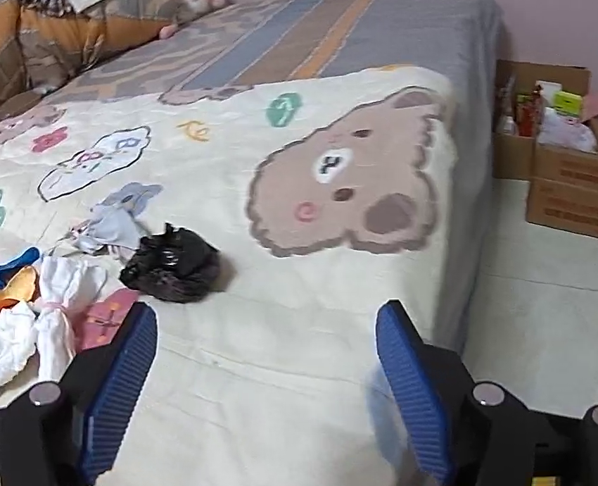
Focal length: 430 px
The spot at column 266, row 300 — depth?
32.9 cm
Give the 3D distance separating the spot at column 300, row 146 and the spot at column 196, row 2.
135.8 cm
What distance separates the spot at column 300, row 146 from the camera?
45.3 cm
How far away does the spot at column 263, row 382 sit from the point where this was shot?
27.2 cm
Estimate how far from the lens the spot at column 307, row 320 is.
30.1 cm
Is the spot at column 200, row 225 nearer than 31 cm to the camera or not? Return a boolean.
false
